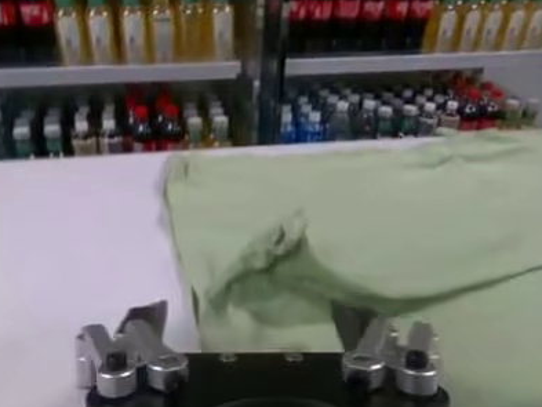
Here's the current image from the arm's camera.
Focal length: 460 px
Estimate depth: the spot at pixel (334, 100). Answer in inches. Digits only. 53.0
Estimate depth: the spot at pixel (215, 324). Answer in inches. Digits only. 9.6
Estimate depth: the spot at pixel (337, 287). Answer in inches. Digits only. 11.0
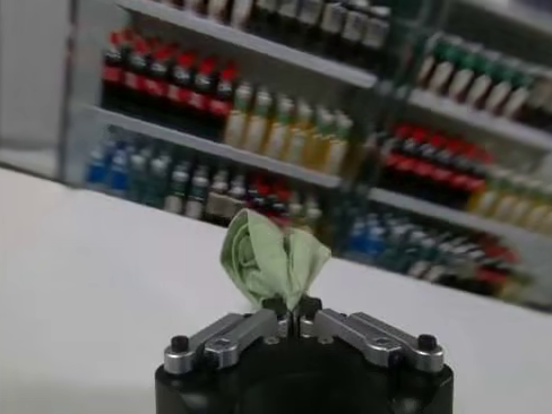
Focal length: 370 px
Estimate depth: the spot at pixel (208, 24). Answer in inches. Digits only. 44.6
Estimate depth: the spot at pixel (9, 374). Answer in inches. Digits only. 11.7
Estimate depth: the spot at pixel (482, 174). Answer in inches. Digits only. 55.5
